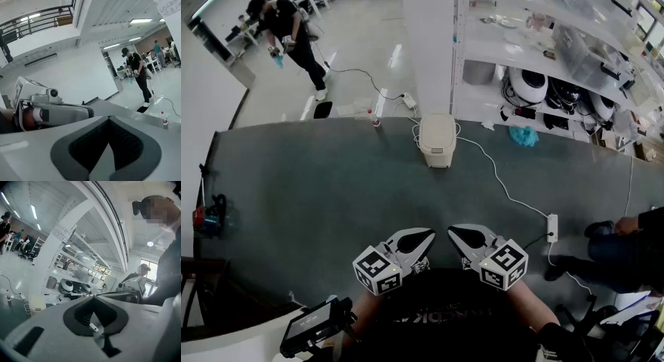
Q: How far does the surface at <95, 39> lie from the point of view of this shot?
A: 13.2 feet.
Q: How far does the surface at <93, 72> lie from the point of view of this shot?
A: 13.8 feet.
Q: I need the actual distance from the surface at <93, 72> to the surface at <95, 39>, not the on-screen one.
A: 5.4 feet.
